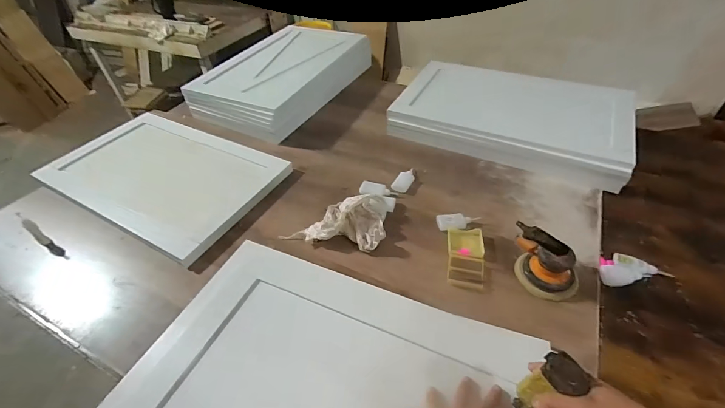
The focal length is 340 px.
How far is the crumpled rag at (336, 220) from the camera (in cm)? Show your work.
Endpoints: (280, 236), (372, 251)
Actual size: about 22.9 cm
Size in the image = sqrt((372 - 280)^2 + (251 - 236)^2) = 93 px
Distance from the camera = focal length * actual size / size in the image = 340 * 22.9 / 93 = 83.7 cm
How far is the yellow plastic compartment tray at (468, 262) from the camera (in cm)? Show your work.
Endpoints: (466, 229), (465, 287)
Actual size: about 13.0 cm
Size in the image = sqrt((466 - 465)^2 + (287 - 229)^2) = 58 px
Distance from the camera = focal length * actual size / size in the image = 340 * 13.0 / 58 = 76.2 cm
